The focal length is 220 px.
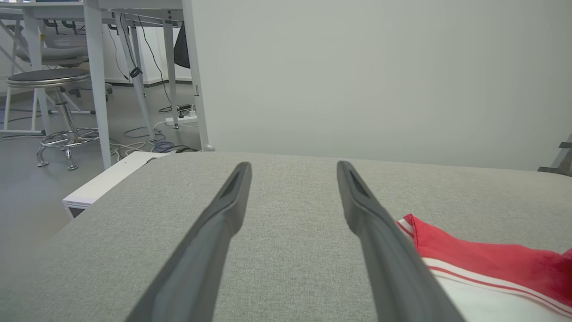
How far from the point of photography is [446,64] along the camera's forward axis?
0.587 m

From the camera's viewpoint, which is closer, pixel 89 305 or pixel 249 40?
pixel 89 305

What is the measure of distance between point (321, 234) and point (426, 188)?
9.35 inches

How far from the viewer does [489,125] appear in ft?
2.108

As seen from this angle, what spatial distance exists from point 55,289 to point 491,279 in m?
0.472

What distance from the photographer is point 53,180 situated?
1016mm

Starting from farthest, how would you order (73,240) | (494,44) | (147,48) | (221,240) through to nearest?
(147,48) > (494,44) > (73,240) > (221,240)

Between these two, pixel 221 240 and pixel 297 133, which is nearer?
pixel 221 240

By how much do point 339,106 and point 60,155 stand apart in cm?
159.5

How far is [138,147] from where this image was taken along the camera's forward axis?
131.9 cm

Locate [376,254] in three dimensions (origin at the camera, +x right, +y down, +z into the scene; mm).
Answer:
(27, 31, 66)

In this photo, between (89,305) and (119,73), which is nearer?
(89,305)

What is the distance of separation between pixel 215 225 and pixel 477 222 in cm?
40.6

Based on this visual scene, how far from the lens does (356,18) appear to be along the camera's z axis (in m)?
0.568

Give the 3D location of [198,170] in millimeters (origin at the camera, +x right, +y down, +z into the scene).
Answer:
(-175, 35, 436)

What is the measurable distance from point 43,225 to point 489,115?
5.187ft

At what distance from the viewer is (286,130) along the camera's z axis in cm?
74.4

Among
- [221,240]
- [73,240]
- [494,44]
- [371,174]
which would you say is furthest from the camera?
[494,44]

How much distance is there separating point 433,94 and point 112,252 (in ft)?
2.619

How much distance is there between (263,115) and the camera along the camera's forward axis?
0.730 meters

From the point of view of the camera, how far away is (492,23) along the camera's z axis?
0.527 m

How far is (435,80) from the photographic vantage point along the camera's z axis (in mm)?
609

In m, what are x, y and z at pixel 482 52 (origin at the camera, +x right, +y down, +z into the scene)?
(0.526, -0.267, 0.560)
